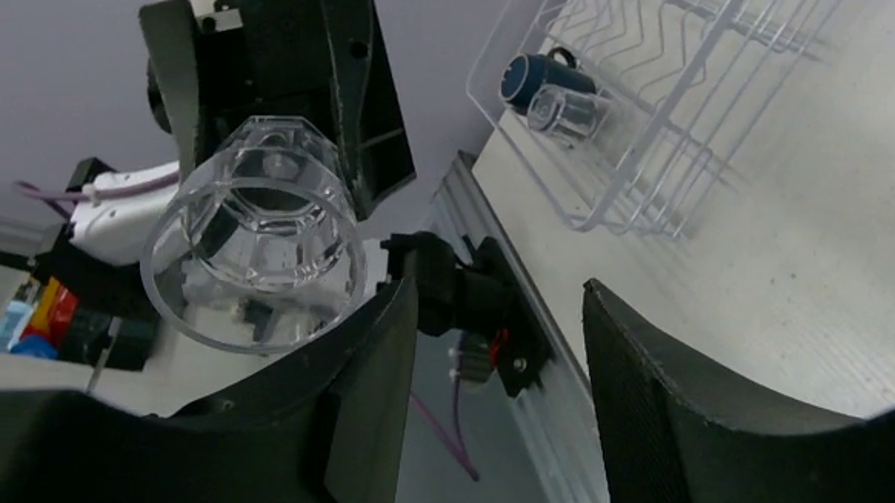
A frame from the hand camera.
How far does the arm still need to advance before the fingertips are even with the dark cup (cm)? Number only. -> 37.6
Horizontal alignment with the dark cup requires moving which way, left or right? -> right
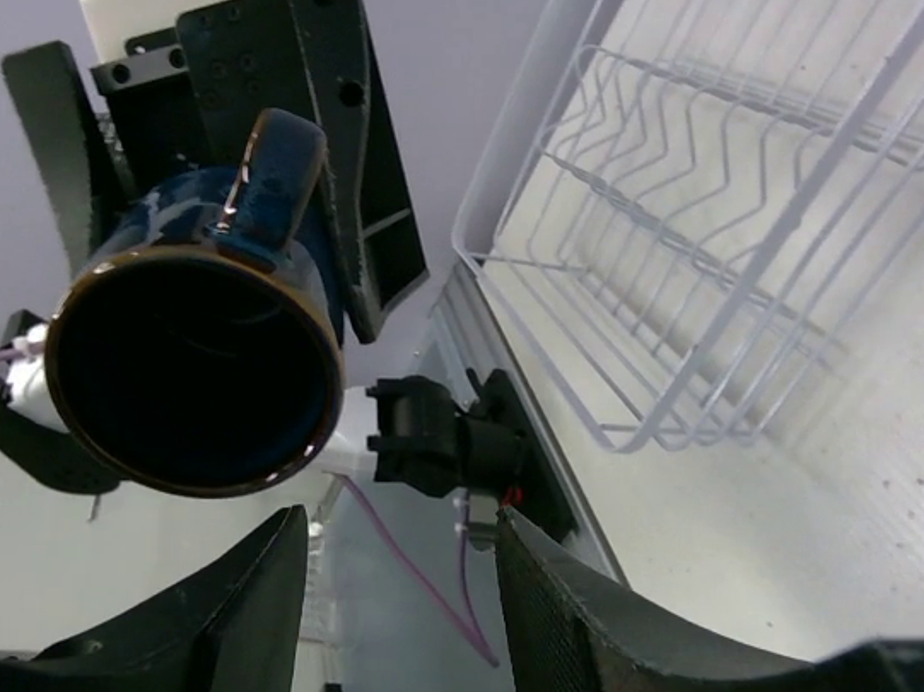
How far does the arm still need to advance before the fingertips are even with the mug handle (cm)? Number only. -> 3.4
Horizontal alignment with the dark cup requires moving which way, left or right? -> left
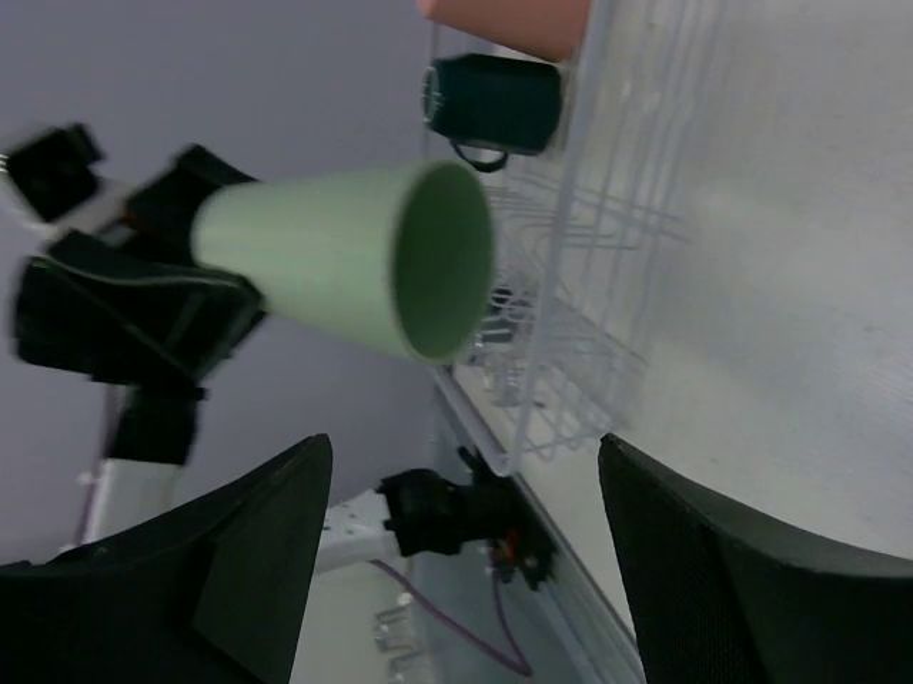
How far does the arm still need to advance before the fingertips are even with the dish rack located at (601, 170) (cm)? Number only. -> 34.7
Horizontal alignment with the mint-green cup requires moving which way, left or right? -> left
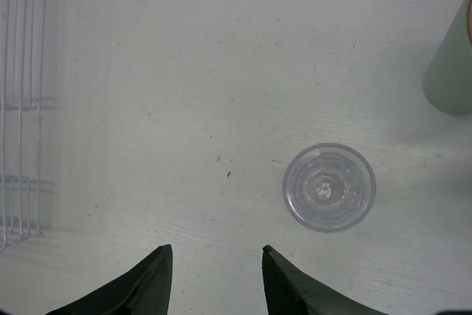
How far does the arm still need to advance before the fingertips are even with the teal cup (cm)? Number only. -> 13.6
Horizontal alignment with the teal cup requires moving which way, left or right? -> right
